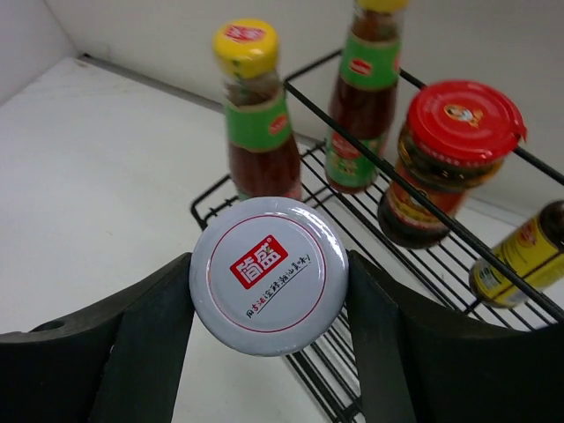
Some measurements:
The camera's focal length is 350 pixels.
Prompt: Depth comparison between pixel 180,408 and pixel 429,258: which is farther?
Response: pixel 429,258

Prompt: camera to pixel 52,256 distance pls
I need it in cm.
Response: approximately 48.9 centimeters

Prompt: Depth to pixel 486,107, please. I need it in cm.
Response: approximately 20.6 centimeters

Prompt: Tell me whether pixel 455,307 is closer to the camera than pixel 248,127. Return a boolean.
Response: false

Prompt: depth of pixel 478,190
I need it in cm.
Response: approximately 49.6 centimeters

